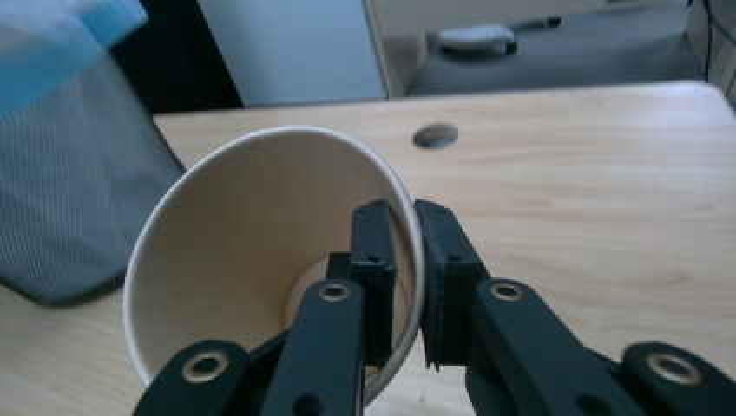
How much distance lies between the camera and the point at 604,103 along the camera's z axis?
37.7 cm

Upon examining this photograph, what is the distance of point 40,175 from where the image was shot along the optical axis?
0.919 feet

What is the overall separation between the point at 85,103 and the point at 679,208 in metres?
0.45

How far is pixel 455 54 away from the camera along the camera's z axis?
1.98 m

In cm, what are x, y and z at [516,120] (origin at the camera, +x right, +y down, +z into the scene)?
(15.8, -9.3, 39.4)

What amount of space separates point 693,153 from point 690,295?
0.14m

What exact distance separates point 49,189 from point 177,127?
0.36 meters

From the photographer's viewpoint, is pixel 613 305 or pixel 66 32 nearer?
pixel 613 305

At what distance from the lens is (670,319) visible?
0.705 feet

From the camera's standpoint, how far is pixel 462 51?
1.98 m

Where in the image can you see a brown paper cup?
(261, 252)

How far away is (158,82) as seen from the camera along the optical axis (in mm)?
1390

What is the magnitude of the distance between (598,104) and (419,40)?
5.650 feet

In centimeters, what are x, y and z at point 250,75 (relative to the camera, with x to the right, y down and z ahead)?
(-55.9, -64.8, 181.9)

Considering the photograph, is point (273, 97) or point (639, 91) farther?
point (273, 97)

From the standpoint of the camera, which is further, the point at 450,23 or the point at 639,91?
the point at 450,23

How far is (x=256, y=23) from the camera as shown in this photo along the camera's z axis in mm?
1620

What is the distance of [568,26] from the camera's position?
186.6 cm
